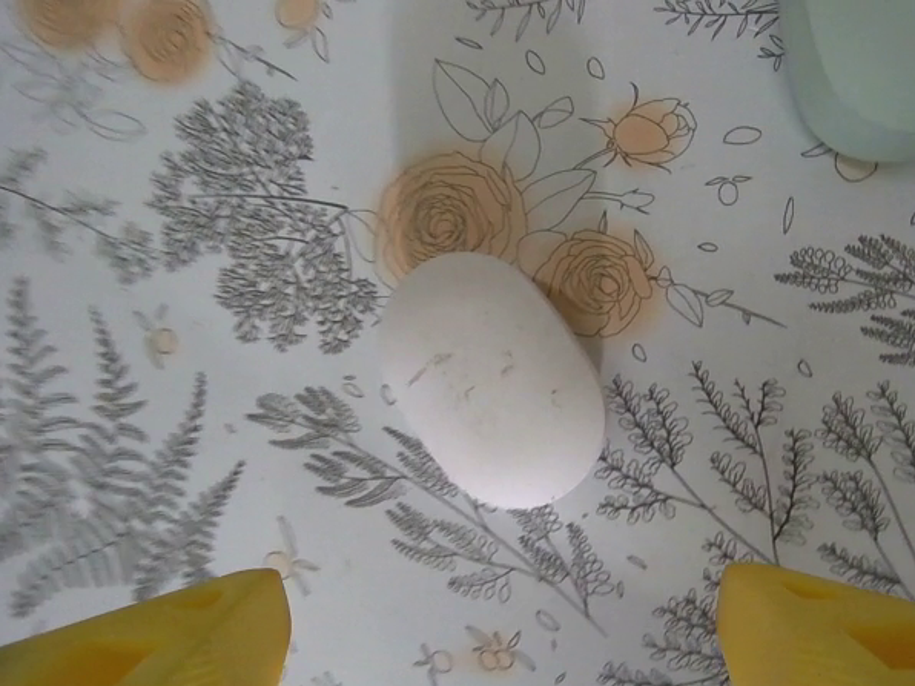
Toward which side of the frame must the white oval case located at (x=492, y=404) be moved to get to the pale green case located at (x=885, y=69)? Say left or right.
Right.
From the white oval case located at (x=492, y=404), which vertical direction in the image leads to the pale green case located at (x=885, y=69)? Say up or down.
Up.
